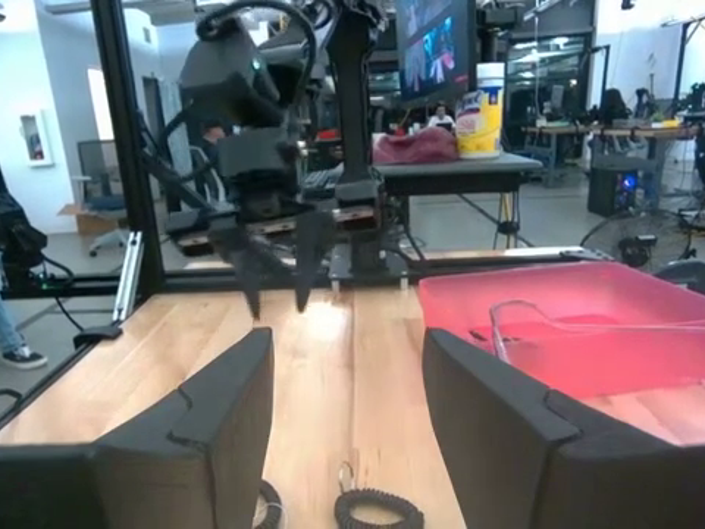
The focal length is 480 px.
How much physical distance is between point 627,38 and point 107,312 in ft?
18.157

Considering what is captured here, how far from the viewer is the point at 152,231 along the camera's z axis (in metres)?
0.753

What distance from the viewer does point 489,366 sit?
0.086m

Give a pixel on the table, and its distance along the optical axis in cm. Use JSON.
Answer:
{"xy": [172, 341], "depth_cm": 59.4}

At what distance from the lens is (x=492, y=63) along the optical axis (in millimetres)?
1100

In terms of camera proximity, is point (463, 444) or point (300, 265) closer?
point (463, 444)

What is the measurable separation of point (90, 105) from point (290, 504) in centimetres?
543.8

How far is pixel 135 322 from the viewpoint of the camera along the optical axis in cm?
65.8

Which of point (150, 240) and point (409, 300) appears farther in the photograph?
point (150, 240)

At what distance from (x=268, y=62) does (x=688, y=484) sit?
431 mm

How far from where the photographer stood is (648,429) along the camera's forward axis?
407 mm

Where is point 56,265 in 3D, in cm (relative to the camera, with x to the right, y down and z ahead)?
(-53.3, 0.1, 80.6)

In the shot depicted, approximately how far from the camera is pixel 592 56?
495.7cm

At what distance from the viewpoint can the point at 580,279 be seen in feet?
2.049

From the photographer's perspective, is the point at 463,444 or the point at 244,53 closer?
the point at 463,444

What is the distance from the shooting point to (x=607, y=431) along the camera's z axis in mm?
65

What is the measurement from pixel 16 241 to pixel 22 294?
0.096 m

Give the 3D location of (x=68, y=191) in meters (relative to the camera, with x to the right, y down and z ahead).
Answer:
(-2.851, -0.730, 4.504)
